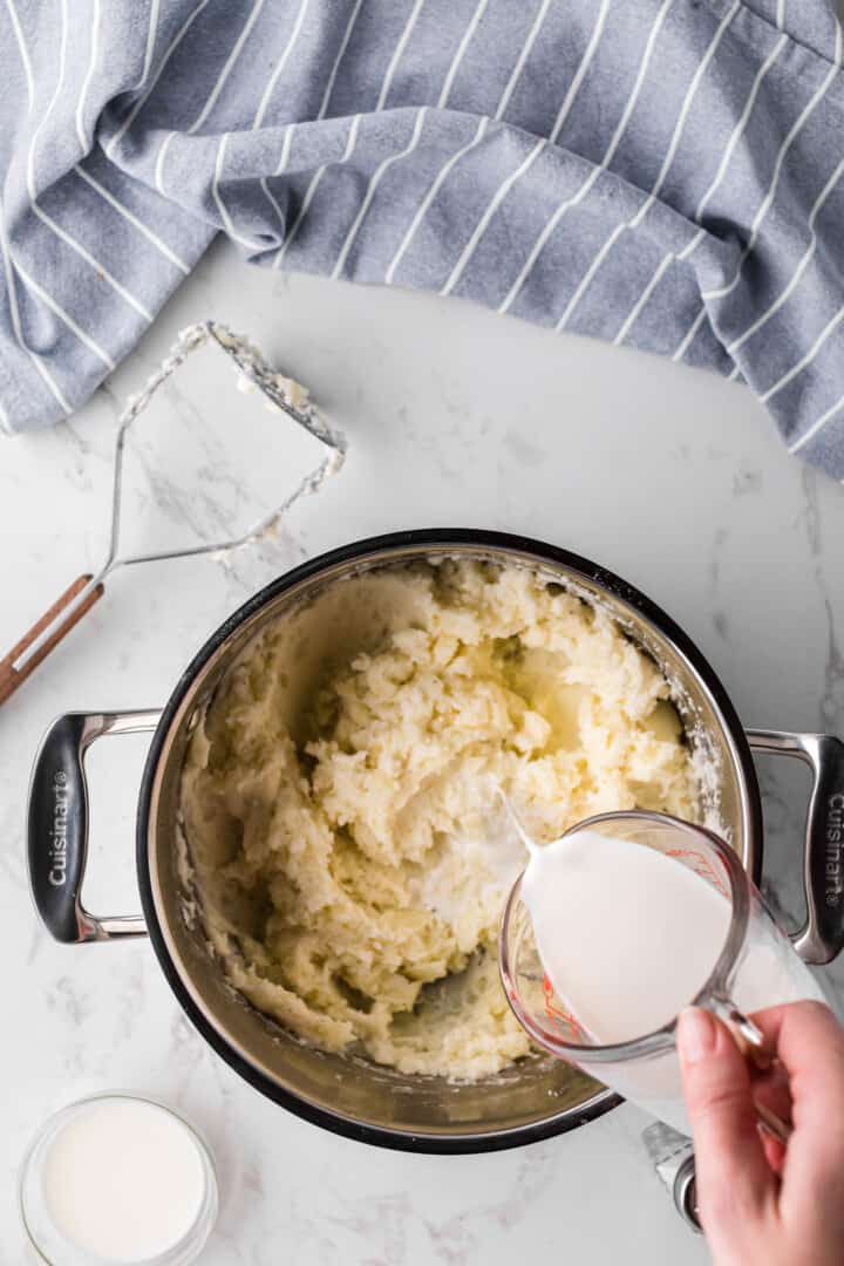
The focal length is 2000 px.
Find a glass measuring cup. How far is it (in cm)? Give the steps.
Position in the image: (723, 989)
Opposite edges: (529, 1034), (775, 923)
Apparent size = sqrt((775 - 529)^2 + (1034 - 923)^2) = 270 px
Physical size: about 9.3 cm
Distance = focal length * physical size / apparent size = 2000 * 9.3 / 270 = 68.9 cm
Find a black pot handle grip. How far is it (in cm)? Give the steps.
Position in the image: (69, 825)
Opposite edges: (65, 943), (77, 714)
Apparent size = sqrt((77 - 65)^2 + (943 - 714)^2) = 229 px
Physical size: about 9.3 cm
Distance = focal length * physical size / apparent size = 2000 * 9.3 / 229 = 81.2 cm
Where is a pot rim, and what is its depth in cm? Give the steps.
Position in the image: (368, 553)
Opposite edges: (298, 1116), (540, 543)
Apparent size = sqrt((540 - 298)^2 + (1116 - 543)^2) = 622 px
Physical size: about 24.5 cm
Distance = focal length * physical size / apparent size = 2000 * 24.5 / 622 = 78.8 cm
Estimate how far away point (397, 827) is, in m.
0.865
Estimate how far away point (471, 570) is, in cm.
85.8
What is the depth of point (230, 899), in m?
0.869
